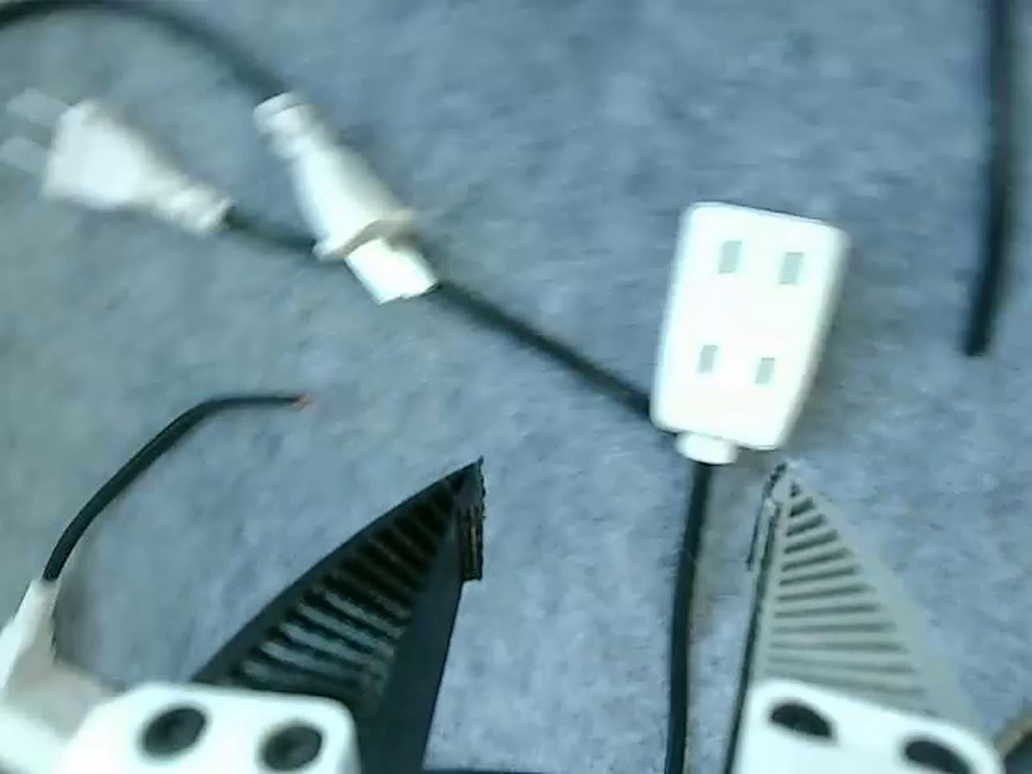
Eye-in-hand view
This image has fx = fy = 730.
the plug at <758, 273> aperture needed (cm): 3.2
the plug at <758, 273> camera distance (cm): 14.8
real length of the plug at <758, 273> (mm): 57
